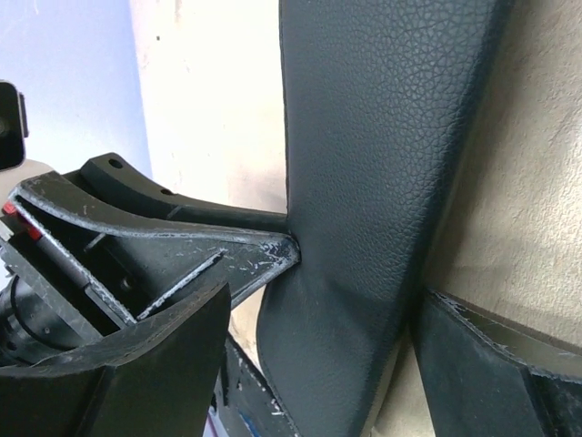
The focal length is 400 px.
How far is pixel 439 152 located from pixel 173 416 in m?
0.091

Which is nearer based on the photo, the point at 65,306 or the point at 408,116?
the point at 408,116

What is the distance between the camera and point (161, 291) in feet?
0.620

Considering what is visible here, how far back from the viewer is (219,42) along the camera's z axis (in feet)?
0.967

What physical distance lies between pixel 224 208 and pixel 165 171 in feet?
1.278

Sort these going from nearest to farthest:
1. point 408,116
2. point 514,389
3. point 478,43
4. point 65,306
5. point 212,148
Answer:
point 514,389 → point 478,43 → point 408,116 → point 65,306 → point 212,148

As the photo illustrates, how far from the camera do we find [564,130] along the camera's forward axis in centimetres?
9.1

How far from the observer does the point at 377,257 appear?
0.415 ft

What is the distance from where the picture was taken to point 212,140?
0.349 meters

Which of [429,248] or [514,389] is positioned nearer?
[514,389]

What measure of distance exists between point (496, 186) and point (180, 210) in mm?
146

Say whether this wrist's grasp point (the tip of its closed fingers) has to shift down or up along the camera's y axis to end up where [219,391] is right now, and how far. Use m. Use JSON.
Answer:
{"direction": "down", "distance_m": 0.162}

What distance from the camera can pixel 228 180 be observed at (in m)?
0.325

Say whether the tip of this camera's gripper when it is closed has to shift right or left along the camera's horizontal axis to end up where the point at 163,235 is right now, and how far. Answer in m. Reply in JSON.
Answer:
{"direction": "left", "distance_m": 0.065}

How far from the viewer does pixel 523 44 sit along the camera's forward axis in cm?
9.7

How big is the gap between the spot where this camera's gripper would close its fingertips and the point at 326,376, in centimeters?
5.2

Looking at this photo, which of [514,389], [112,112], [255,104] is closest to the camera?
[514,389]

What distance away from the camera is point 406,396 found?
0.163 m

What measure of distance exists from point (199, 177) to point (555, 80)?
13.80 inches

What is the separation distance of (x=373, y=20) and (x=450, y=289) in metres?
0.089

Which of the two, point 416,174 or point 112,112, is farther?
point 112,112

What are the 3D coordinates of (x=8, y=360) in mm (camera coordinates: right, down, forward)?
(-147, 75, 216)

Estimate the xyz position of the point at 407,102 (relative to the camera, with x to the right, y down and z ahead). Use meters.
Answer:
(0.031, -0.031, 0.103)

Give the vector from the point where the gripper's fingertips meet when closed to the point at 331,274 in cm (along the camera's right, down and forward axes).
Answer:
(0.6, -0.6, 0.8)

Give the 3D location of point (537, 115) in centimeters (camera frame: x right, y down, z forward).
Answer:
(6.4, -2.7, 9.7)

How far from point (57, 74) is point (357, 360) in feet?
2.139

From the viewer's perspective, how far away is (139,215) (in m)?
0.204
